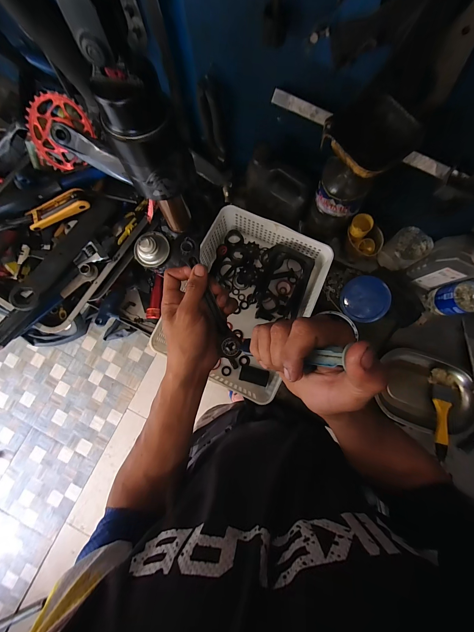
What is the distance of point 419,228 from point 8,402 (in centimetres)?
199.4

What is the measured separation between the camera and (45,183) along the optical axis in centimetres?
50.5

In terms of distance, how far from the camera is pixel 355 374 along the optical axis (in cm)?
17.5

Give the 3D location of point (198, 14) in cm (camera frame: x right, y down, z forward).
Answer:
(-5.2, -41.4, 34.9)

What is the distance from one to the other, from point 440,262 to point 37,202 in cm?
78.2

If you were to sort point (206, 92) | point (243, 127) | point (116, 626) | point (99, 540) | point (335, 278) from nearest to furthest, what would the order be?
1. point (116, 626)
2. point (99, 540)
3. point (206, 92)
4. point (243, 127)
5. point (335, 278)

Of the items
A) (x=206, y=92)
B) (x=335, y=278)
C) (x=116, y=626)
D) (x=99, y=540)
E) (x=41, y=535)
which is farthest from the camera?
(x=41, y=535)

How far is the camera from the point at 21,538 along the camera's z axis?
1.320 metres

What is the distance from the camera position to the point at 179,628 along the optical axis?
176mm

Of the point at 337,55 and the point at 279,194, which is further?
the point at 279,194

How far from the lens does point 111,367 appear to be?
1471 millimetres

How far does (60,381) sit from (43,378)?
93 millimetres

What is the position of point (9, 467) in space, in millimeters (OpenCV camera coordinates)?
(-1208, 805, 1409)

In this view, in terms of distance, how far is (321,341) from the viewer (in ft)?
0.667

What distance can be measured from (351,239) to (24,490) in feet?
6.317

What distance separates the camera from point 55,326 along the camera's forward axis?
500 mm

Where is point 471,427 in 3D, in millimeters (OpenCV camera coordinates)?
(491, 231, 539)

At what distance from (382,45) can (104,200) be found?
50.8cm

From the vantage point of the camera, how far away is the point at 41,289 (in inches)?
18.71

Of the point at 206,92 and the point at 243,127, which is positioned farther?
the point at 243,127

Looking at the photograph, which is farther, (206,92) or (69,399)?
(69,399)

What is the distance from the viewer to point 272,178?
1.496 feet

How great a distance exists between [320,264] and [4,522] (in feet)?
6.481
